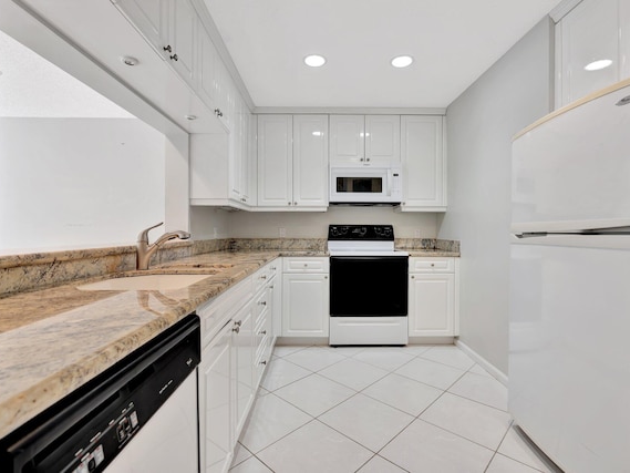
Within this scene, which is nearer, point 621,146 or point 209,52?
point 621,146

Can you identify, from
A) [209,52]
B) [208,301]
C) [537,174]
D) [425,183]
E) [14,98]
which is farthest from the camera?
[425,183]

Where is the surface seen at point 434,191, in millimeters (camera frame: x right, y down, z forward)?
(1272, -484, 3139)

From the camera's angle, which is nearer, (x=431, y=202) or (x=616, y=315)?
(x=616, y=315)

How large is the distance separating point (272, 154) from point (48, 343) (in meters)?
2.83

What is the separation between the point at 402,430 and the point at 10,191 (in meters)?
3.21

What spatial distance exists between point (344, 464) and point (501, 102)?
8.31 feet

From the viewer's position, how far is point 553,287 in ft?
4.21

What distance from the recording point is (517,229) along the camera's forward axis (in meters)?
1.52

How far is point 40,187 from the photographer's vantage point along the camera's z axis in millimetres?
2369

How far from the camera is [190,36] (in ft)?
5.10

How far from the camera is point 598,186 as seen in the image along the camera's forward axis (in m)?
1.07

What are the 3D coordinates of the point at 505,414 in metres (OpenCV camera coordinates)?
(1.14, 1.06, 1.76)

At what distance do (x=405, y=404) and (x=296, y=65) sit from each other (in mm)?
2541

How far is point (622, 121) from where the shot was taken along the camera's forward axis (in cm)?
99

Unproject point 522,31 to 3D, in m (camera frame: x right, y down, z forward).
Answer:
(1.34, -1.33, 1.90)

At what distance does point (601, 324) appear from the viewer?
1.05 meters

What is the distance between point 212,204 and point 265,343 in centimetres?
114

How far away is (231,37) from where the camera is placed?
1.99 meters

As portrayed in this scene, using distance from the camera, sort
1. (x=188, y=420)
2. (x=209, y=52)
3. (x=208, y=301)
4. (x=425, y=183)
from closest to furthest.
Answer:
(x=188, y=420) < (x=208, y=301) < (x=209, y=52) < (x=425, y=183)

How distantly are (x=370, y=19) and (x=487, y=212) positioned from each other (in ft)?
5.26

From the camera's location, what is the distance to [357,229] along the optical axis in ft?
11.1

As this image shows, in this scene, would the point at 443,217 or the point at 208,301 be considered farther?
the point at 443,217
